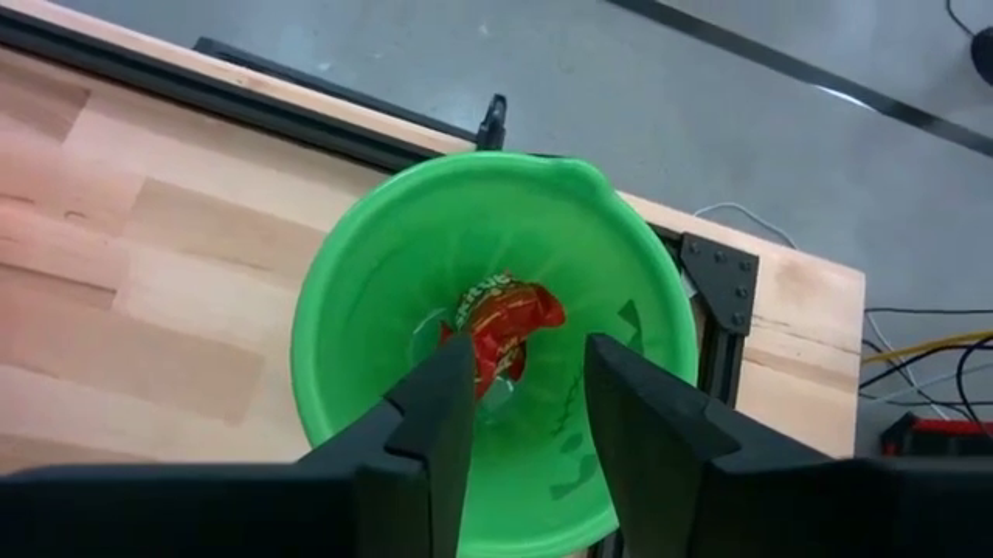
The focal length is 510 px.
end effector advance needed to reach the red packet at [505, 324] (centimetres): 16
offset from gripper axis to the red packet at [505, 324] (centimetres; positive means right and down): (-1, 7)
